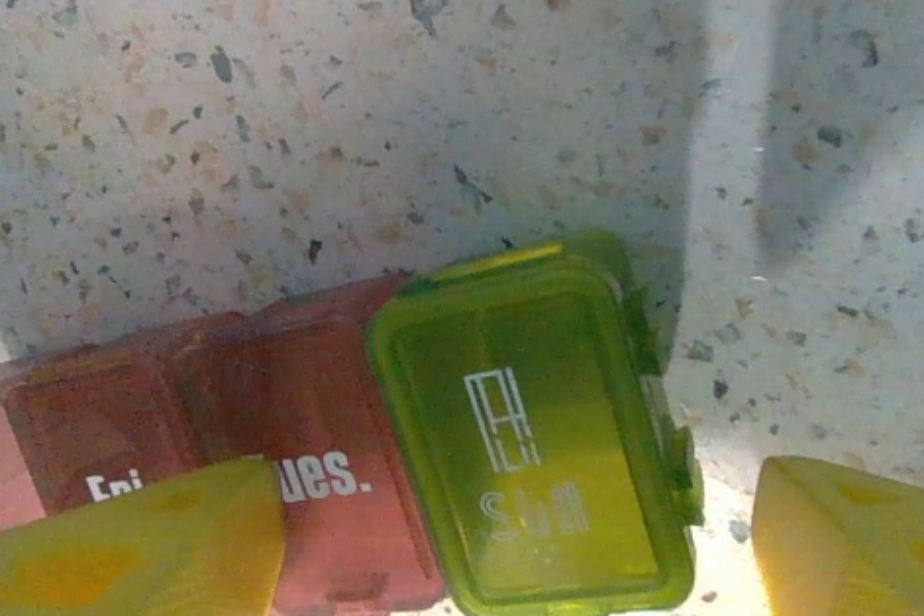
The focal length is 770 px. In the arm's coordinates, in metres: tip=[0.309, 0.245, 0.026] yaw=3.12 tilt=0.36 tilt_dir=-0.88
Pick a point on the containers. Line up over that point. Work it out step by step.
Containers: at (344, 460)
Where the gripper would land: (516, 497)
Gap right in the image: about -0.020 m
Gap up in the image: about 0.006 m
Image right, in the arm's axes = (cos(yaw), sin(yaw)) = (cos(3.12), sin(3.12)) = (-1.000, 0.022)
Image up, in the arm's axes = (-sin(yaw), cos(yaw)) = (-0.022, -1.000)
Move = gap right * image right + gap up * image up = -0.020 * (-1.000, 0.022) + 0.006 * (-0.022, -1.000) = (0.020, -0.006) m
Goal = tip + move = (0.309, 0.245) + (0.020, -0.006) = (0.329, 0.239) m
Length of the move = sqrt(0.020^2 + (-0.006)^2) = 0.021 m
Lined up before the move (within 0.02 m)? 0.021 >= 0.02, so no
